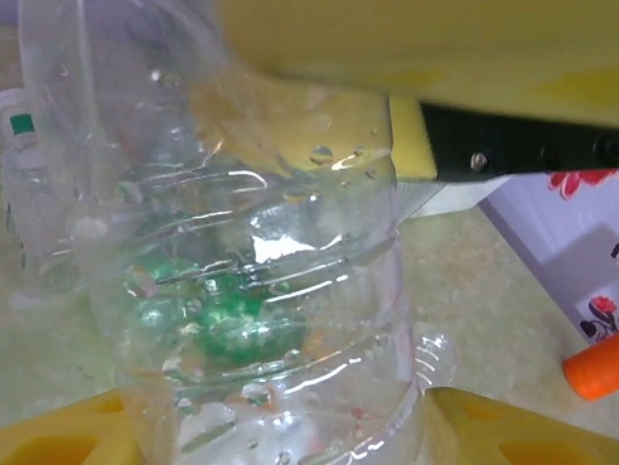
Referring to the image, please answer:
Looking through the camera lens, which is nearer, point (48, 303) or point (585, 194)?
point (48, 303)

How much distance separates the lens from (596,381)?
56.9 cm

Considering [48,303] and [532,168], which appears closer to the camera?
[532,168]

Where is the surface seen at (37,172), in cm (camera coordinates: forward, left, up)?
(34.3, 19.4, 4.3)

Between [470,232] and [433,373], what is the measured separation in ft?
0.926

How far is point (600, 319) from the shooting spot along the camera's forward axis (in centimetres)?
72.2

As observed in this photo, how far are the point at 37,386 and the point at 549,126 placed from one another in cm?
31.2

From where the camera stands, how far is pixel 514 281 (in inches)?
26.54

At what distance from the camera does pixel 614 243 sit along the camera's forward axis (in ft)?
2.280

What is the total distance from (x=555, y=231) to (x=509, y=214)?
2.79 inches

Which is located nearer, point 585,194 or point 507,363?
point 507,363

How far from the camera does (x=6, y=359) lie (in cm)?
29.8

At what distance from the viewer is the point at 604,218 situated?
2.294 ft

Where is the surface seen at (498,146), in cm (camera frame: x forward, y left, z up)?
(13.2, -5.0, 2.3)

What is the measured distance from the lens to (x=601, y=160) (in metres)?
0.108

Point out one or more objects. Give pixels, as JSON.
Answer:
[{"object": "clear bottle", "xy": [266, 338]}]

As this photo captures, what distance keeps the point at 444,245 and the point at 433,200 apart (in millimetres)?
64

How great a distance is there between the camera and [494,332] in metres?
0.579
